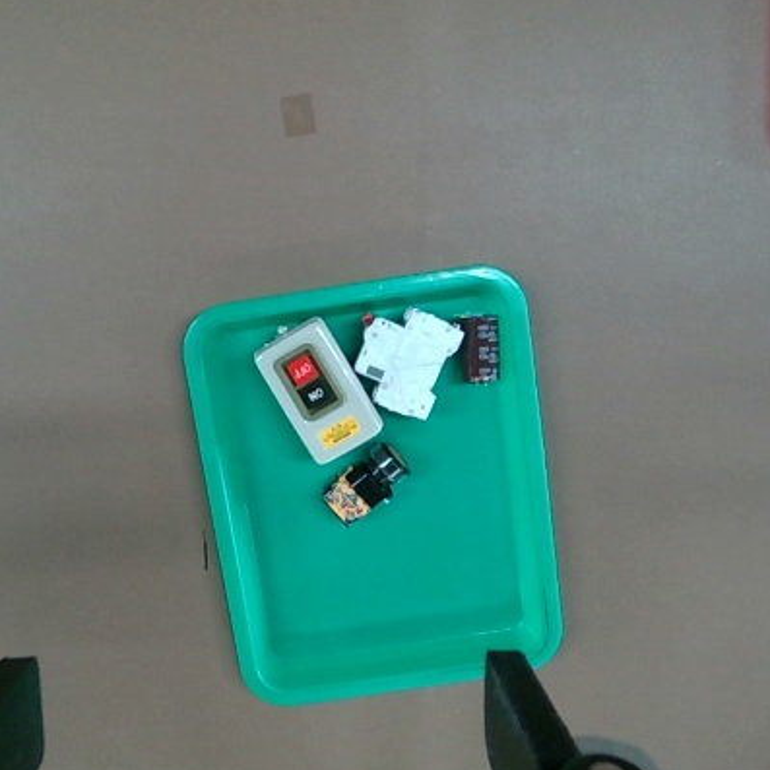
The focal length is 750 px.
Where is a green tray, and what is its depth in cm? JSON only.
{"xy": [396, 600], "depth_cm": 62.4}
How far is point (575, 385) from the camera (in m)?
0.592
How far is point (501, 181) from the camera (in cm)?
56.6
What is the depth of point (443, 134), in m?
0.560
